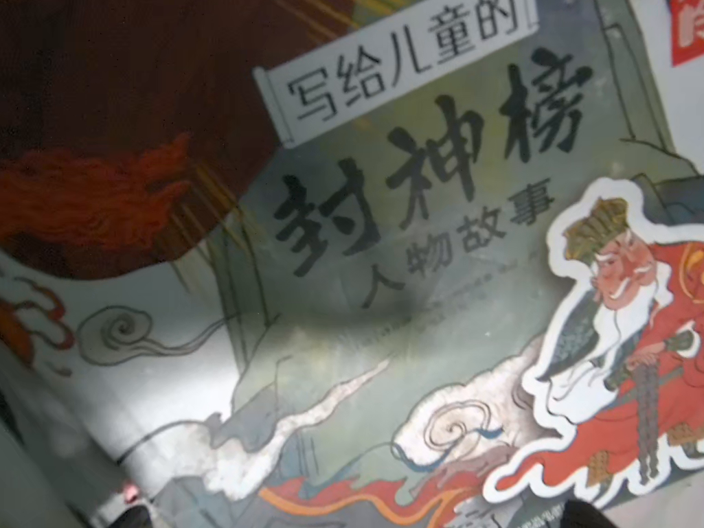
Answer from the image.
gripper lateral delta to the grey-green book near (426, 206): Right: 1.8 centimeters
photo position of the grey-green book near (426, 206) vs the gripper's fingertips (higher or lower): Higher
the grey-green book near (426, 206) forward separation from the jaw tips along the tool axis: 3.8 centimeters
